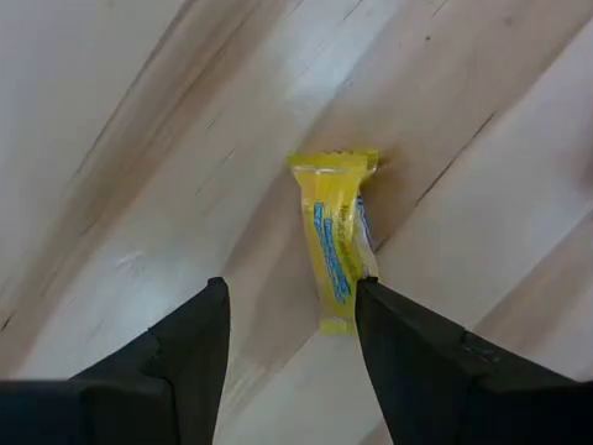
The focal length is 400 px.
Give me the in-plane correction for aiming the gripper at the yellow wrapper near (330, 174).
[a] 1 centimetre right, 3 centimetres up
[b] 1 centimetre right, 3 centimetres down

a

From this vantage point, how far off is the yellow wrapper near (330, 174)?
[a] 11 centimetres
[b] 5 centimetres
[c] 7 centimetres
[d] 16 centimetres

a

